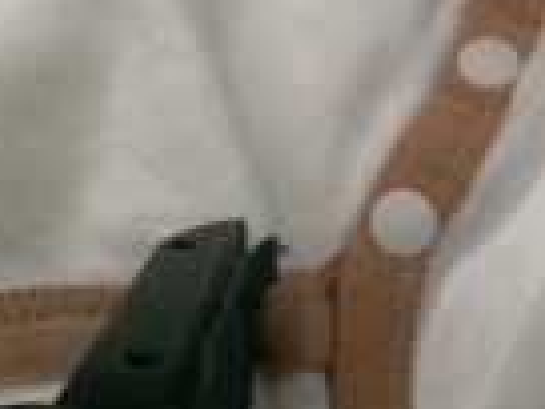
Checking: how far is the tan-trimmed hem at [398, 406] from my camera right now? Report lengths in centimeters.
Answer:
About 9.6 cm
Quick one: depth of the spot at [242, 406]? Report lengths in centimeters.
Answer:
About 8.8 cm
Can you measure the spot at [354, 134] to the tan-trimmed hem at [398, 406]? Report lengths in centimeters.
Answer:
About 3.9 cm
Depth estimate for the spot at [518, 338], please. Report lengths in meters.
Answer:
About 0.102 m
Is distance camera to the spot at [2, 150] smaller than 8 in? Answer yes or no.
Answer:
Yes
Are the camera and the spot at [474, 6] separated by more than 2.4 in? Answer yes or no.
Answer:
Yes
